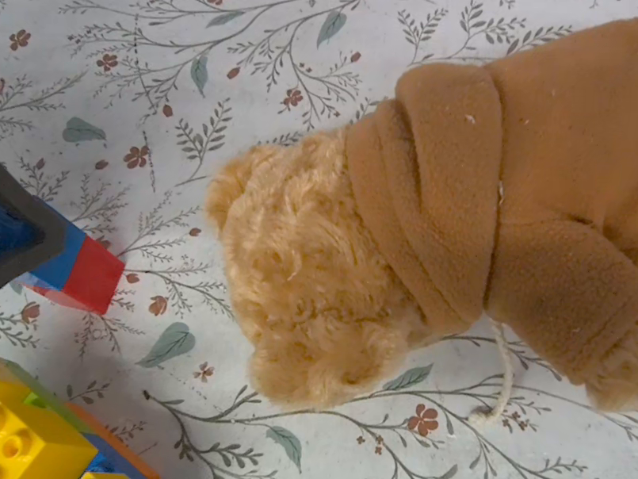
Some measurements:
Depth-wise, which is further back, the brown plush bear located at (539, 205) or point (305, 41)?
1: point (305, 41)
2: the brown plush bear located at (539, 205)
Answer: 1: point (305, 41)
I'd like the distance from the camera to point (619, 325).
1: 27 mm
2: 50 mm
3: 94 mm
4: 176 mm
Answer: 4: 176 mm
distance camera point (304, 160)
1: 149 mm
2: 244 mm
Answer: 2: 244 mm
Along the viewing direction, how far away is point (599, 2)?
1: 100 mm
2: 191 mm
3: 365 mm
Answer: 3: 365 mm
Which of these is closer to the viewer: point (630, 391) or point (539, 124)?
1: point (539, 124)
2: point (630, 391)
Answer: 2: point (630, 391)
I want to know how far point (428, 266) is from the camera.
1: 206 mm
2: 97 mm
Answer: 1: 206 mm
